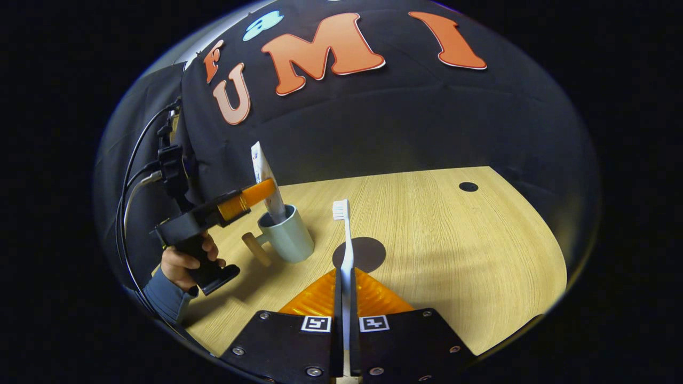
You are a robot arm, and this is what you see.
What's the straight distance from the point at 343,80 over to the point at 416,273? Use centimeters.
about 53.3 cm

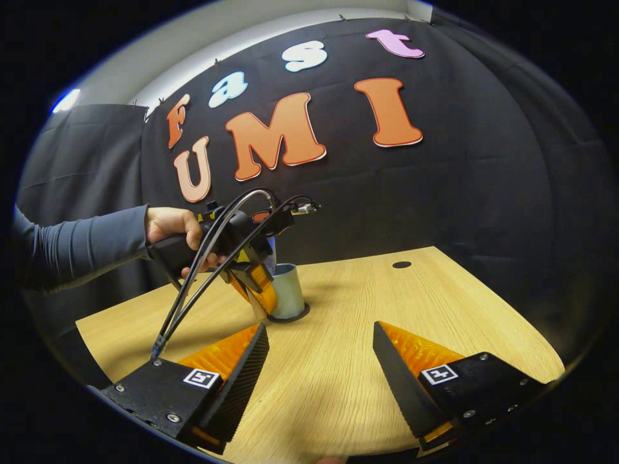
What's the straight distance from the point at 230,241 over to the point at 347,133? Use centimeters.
about 51.8 cm

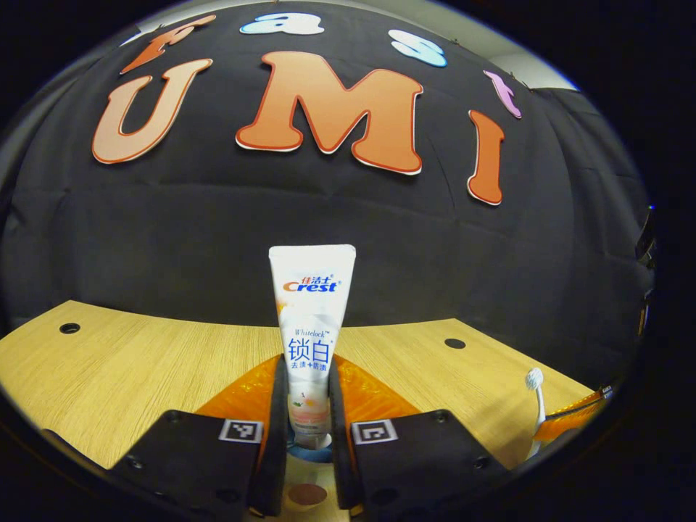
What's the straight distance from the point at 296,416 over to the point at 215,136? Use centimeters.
about 48.6 cm

